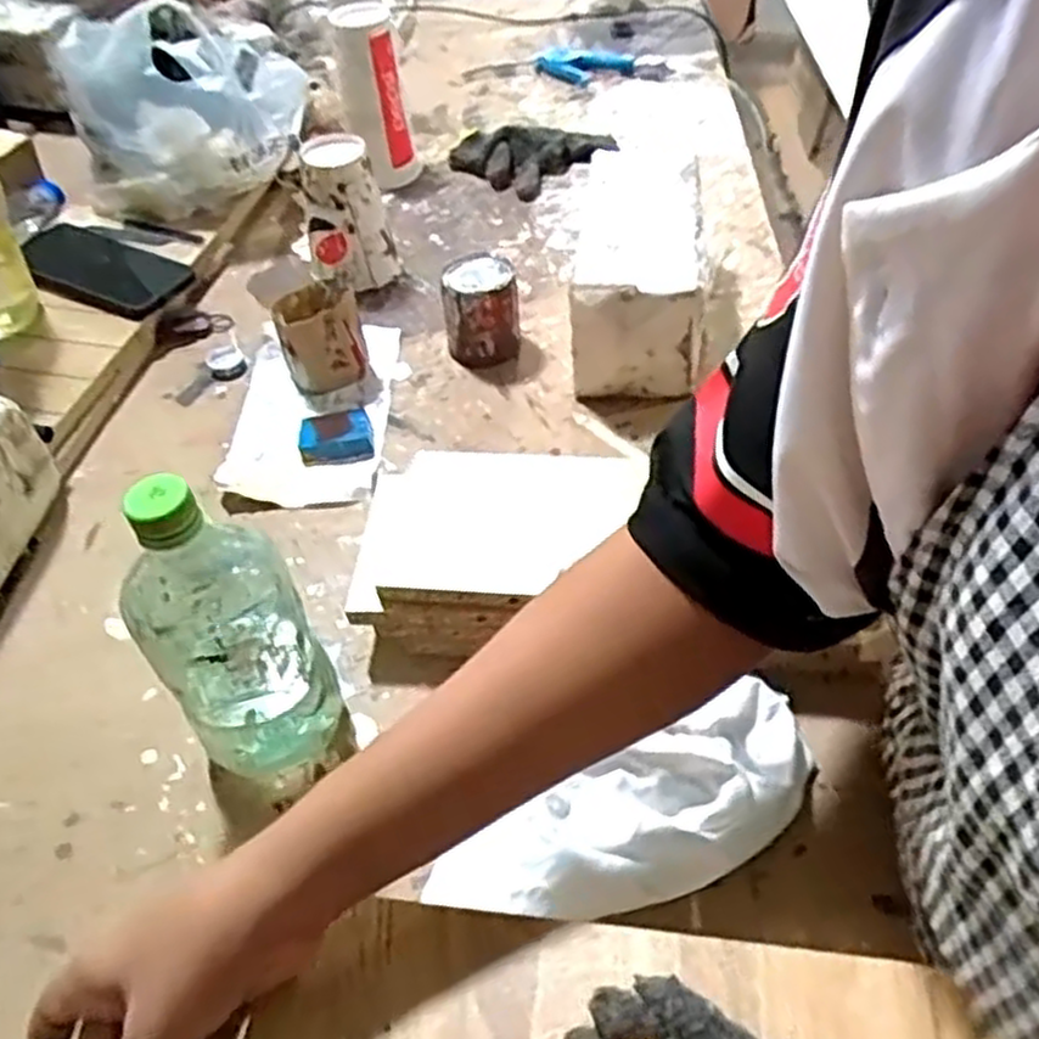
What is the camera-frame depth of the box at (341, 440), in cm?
71.0
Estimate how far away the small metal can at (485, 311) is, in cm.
77.5
